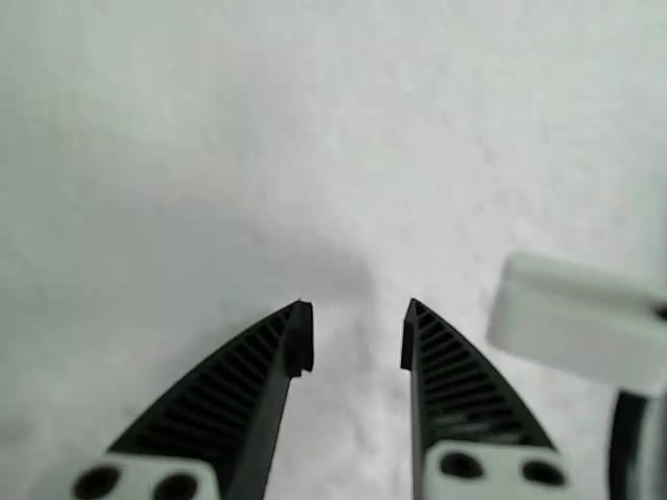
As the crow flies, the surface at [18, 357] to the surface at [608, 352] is 6.8 inches.
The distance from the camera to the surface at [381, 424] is 5.9 inches.
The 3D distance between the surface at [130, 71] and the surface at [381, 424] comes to 5.0 inches.
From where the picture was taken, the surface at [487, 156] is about 5.4 inches away.
